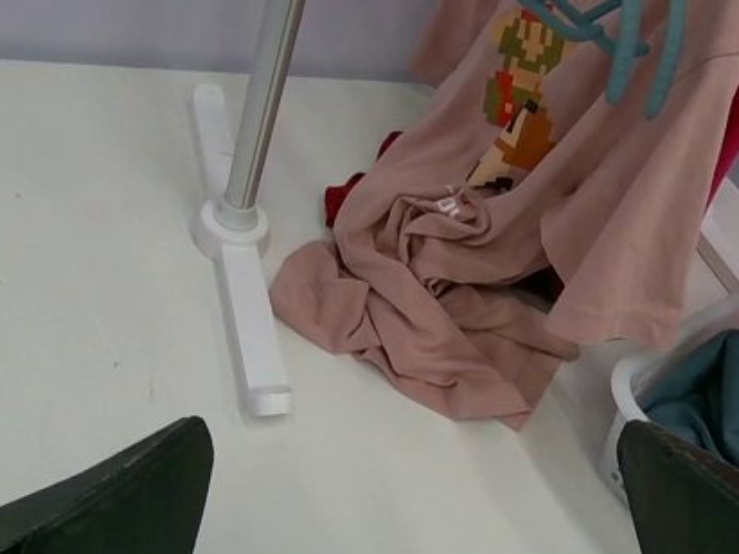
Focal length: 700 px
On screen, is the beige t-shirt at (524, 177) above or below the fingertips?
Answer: The beige t-shirt at (524, 177) appears above the fingertips in the photo.
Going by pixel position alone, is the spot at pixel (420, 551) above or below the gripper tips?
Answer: In the picture, the spot at pixel (420, 551) is below the gripper tips.
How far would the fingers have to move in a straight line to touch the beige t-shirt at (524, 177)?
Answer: My estimate: 0.387 m.
